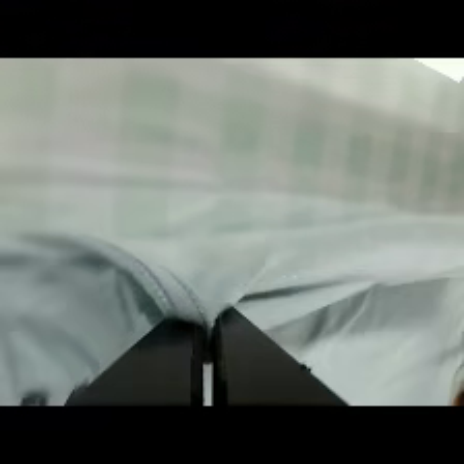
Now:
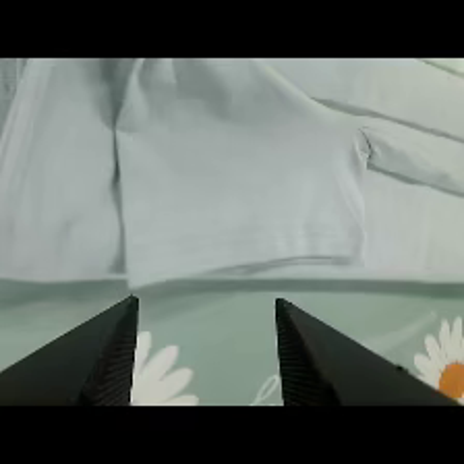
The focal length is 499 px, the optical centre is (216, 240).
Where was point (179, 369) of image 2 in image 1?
out of view
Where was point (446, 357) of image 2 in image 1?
out of view
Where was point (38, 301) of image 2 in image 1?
out of view
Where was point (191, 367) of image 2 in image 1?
out of view
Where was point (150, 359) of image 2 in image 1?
out of view
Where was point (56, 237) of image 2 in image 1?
out of view
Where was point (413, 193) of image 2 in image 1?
[331, 347]
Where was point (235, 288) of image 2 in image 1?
out of view
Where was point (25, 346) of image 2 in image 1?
out of view
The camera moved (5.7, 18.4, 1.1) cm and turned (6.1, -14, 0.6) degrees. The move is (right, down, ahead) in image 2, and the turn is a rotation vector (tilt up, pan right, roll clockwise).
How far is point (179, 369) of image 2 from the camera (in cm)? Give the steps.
Same point in image 1: out of view, so can't triangulate
Estimated depth ≈ 31.2 cm
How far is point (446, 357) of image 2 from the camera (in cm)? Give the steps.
Same point in image 1: out of view, so can't triangulate
Estimated depth ≈ 43.5 cm
